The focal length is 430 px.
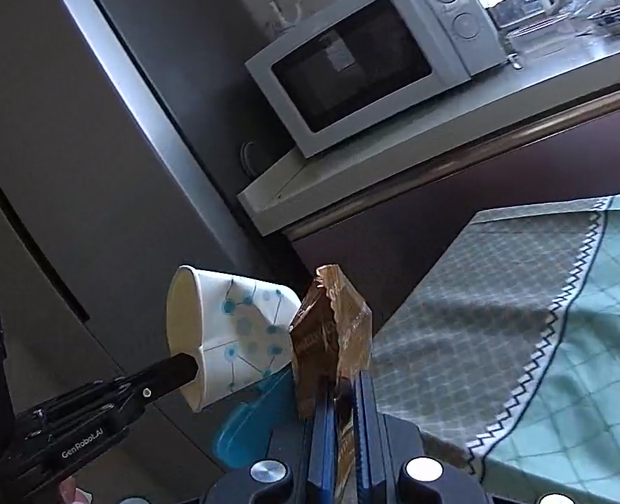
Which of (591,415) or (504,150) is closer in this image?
(591,415)

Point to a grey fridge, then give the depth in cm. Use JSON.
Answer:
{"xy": [57, 113], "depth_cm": 65.4}

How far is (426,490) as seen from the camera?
69 mm

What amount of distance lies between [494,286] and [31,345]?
1.346 meters

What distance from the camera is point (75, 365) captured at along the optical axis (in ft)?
3.563

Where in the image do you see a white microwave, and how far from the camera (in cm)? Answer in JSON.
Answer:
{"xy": [379, 57], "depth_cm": 73.2}

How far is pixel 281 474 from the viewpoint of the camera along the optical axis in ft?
0.251

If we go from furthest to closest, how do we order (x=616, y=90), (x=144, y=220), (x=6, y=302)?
(x=6, y=302) → (x=144, y=220) → (x=616, y=90)

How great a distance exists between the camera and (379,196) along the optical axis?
0.651 metres

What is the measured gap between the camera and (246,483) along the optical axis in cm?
7.3

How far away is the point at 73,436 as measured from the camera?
6.62 inches

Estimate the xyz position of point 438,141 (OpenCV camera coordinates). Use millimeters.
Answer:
(180, -159, 579)

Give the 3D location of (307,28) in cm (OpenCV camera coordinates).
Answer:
(-1.1, -42.8, 74.6)

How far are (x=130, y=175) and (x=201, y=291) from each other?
1.711 feet

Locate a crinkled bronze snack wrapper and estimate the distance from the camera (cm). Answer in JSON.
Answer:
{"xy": [328, 340], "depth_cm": 11.8}

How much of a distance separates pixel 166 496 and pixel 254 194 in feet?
4.184

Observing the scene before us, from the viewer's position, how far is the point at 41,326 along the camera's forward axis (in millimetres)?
1046

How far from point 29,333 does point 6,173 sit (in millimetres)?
557

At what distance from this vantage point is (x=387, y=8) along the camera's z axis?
67.1 cm

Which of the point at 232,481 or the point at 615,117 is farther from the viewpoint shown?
the point at 615,117
